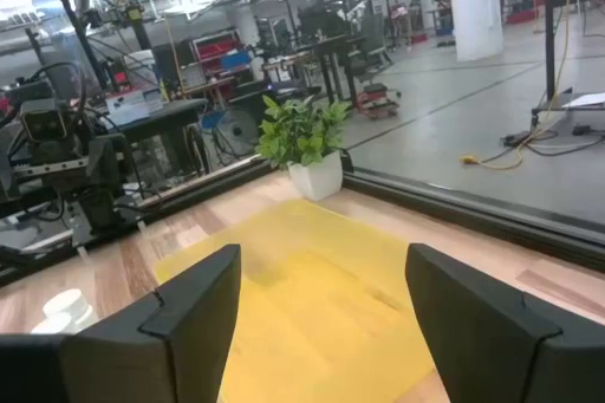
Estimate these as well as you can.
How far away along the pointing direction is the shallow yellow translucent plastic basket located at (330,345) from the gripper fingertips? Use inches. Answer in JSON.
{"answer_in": 6.6}
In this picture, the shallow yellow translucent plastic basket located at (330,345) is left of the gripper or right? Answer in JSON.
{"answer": "right"}
